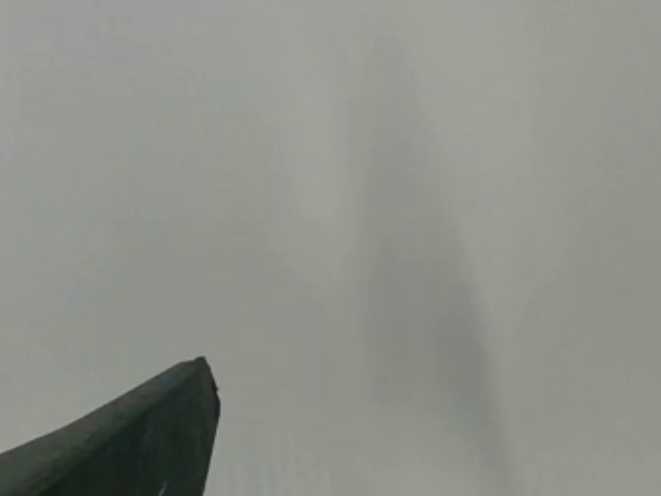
How much distance separates the camera from point x=104, y=71 in centimeters?
Answer:
Roughly 29.5 cm.
Say how far point x=0, y=244 is from point x=368, y=4. I need it in centimeters.
Answer:
Roughly 14.8 cm.
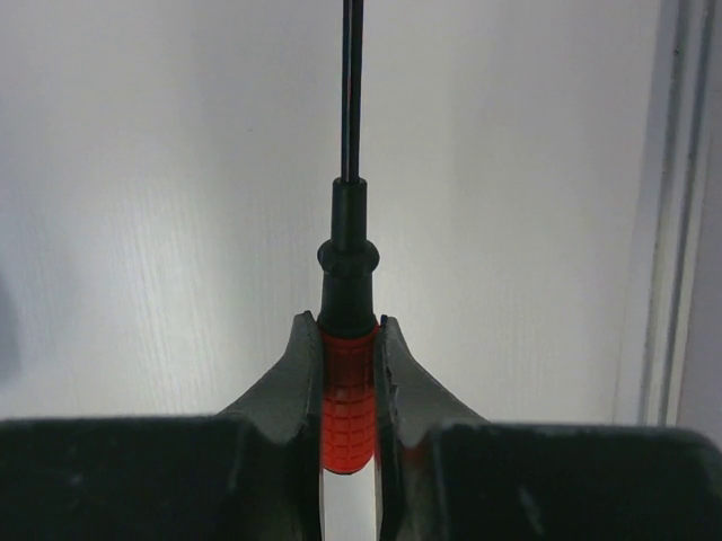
How much distance separates the camera from point x=130, y=40 in centimeters?
Answer:
Roughly 30.0 cm.
Say how far point x=580, y=507 is from point x=95, y=354. I need it in centimeters.
Answer:
Roughly 37.9 cm.
